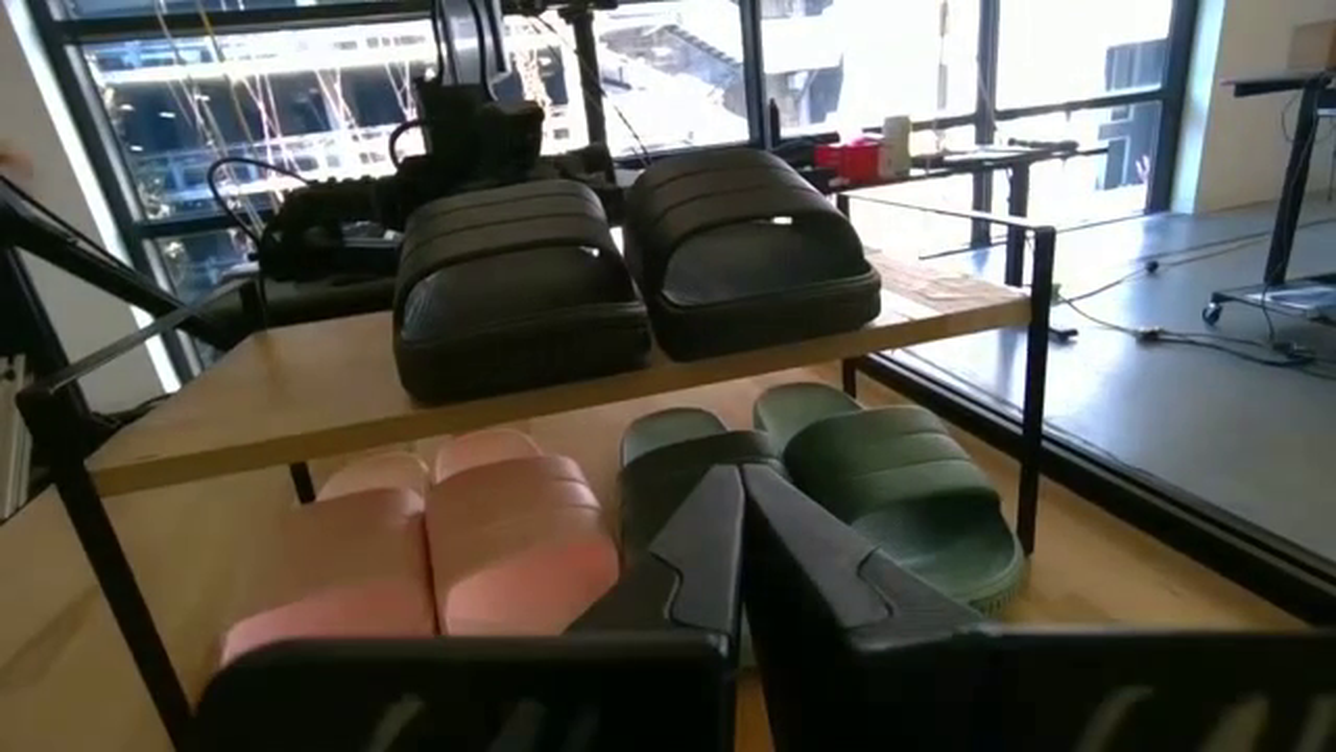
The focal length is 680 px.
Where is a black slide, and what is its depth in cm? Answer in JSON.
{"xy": [516, 301], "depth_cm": 26.1}
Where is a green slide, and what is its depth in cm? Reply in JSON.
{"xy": [879, 462], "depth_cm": 36.4}
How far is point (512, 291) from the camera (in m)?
0.262
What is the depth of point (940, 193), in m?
3.716
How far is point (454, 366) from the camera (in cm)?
25.5
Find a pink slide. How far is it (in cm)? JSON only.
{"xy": [493, 565], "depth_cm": 31.4}
